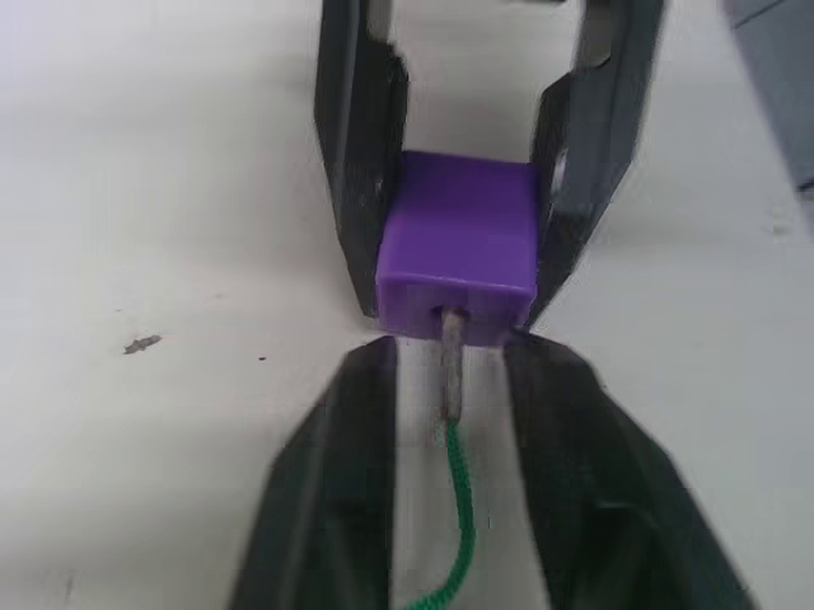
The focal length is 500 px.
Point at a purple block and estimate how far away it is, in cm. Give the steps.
Pixel: (459, 242)
Edge pixels: (382, 241), (534, 258)
Size in pixels = √((534 − 382)² + (258 − 241)²) = 153 px
Physical size ≈ 2.7 cm
Distance from the camera = focal length × physical size ÷ size in pixels = 500 × 2.7 ÷ 153 = 8.8 cm
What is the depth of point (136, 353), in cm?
10.5
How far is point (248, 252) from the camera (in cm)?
11.6
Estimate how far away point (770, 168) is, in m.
0.14
